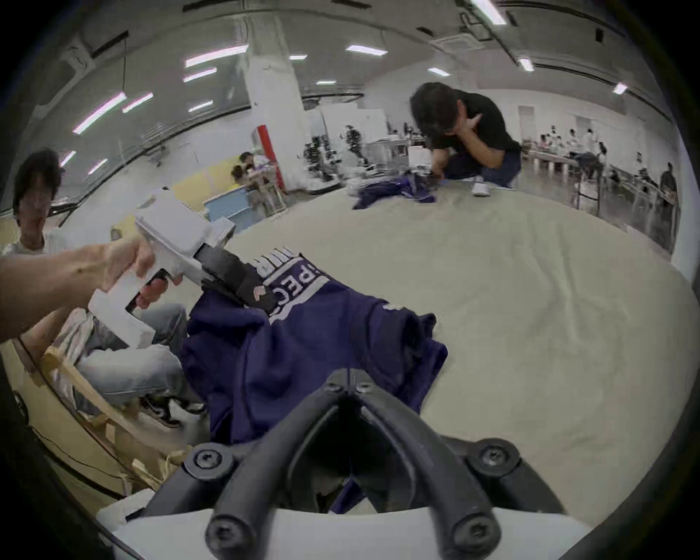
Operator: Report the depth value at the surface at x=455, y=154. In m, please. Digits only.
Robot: 0.878
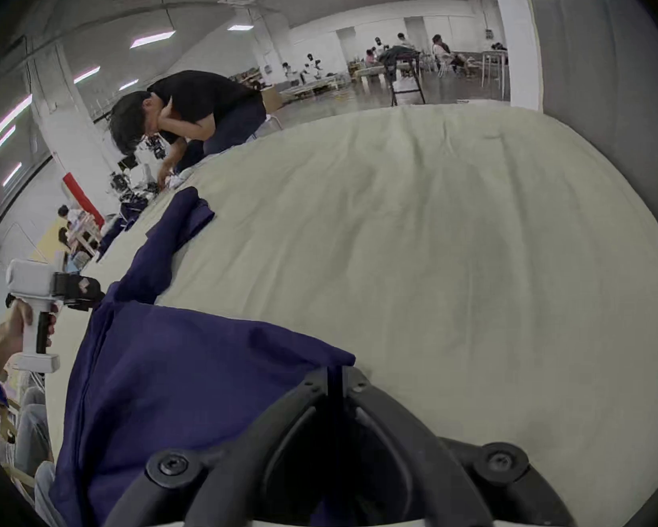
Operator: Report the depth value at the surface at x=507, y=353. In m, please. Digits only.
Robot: 0.101
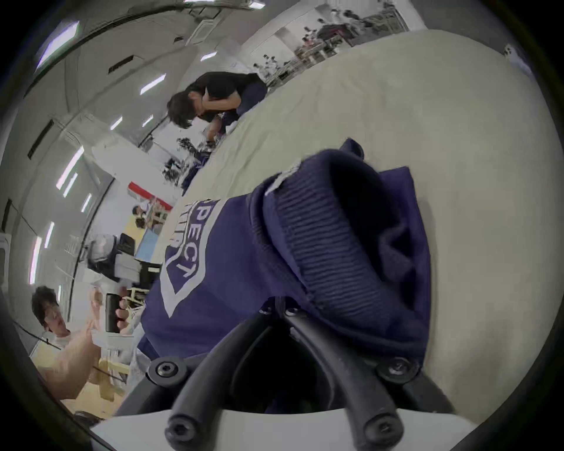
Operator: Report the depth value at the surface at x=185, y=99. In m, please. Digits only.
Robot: 0.771
